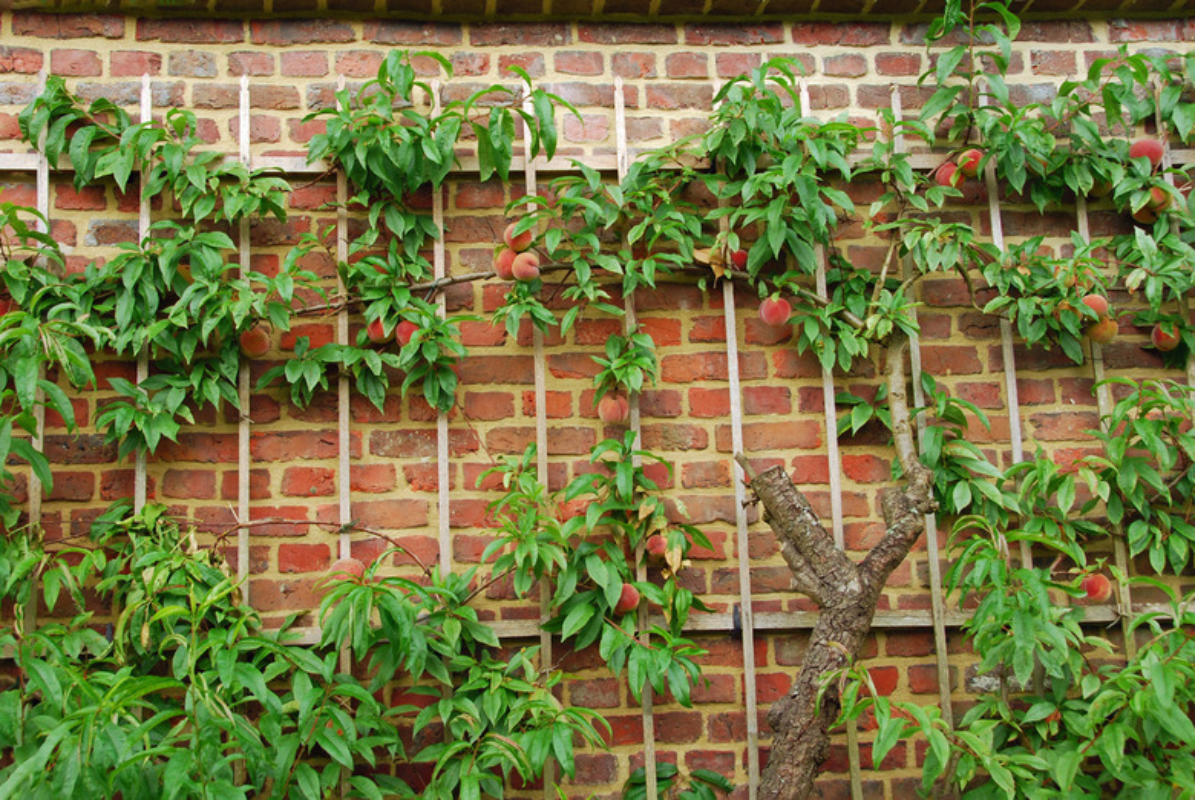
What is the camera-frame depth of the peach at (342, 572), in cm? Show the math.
Edges: (327, 571), (365, 567)
True size across the line of sight ≈ 7.2 cm
Size in pixels = sqrt((365 - 327)^2 + (571 - 567)^2) = 38 px
Focal length ≈ 1430 px
Distance = focal length * true size / size in pixels = 1430 * 7.2 / 38 = 270.9 cm
